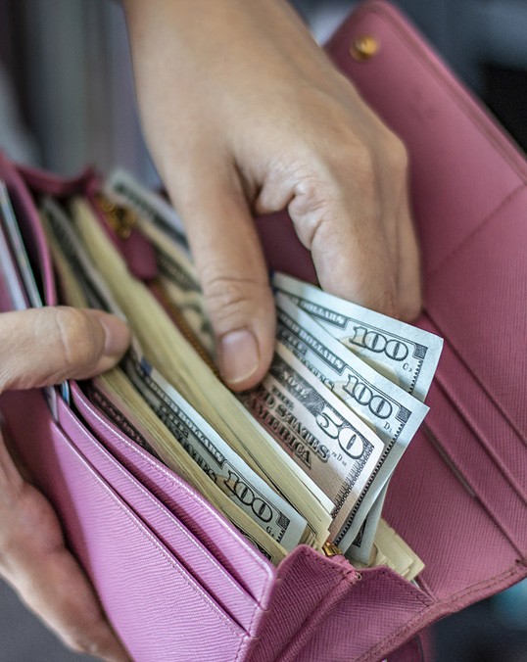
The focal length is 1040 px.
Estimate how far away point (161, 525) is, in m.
0.313
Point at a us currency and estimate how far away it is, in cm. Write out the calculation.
Position in the image: (183, 410)
Endpoints: (42, 208), (289, 545)
Apparent span = √((289 − 42)² + (545 − 208)²) = 418 px
True span ≈ 13.5 cm
Distance = focal length × true span / apparent span = 1040 × 13.5 / 418 = 33.6 cm
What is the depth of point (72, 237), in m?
0.399
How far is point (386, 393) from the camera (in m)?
0.321
